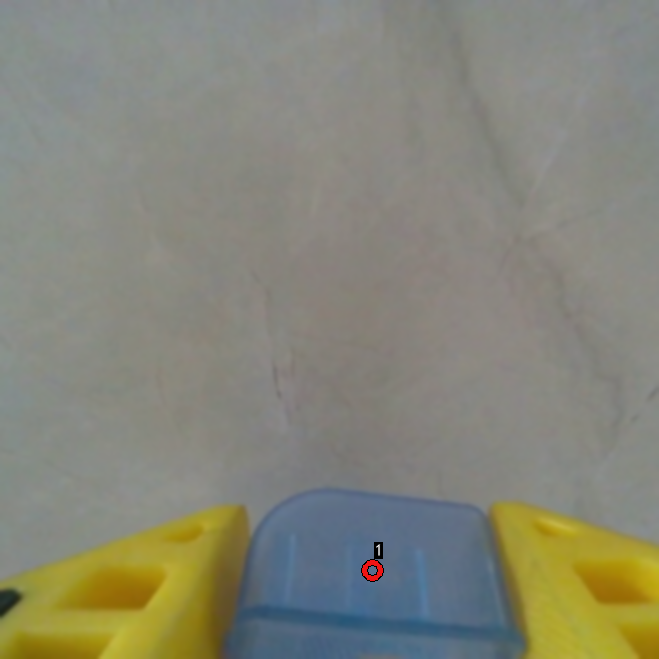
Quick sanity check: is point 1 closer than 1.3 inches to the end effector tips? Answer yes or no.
Yes.
